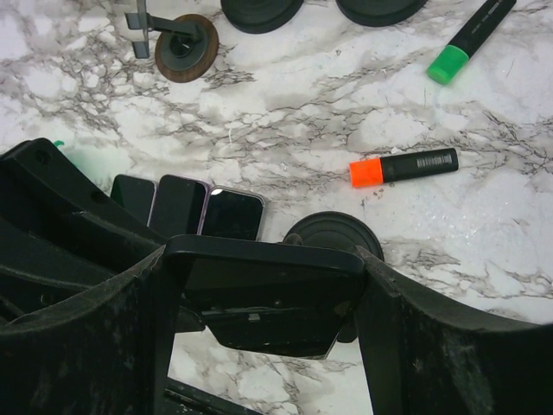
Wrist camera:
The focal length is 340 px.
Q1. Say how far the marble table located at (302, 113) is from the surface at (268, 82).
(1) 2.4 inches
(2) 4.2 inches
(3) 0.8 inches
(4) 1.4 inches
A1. 1

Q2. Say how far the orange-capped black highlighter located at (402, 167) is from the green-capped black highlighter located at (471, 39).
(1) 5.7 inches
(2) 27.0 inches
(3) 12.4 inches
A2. 1

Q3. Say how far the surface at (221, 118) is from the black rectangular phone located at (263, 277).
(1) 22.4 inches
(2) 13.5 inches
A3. 2

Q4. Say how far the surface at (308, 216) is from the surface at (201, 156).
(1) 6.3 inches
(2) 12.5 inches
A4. 1

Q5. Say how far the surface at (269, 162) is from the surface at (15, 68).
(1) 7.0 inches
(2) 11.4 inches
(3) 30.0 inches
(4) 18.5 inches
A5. 4

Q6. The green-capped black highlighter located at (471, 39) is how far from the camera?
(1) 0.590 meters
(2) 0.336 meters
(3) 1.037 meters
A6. 2

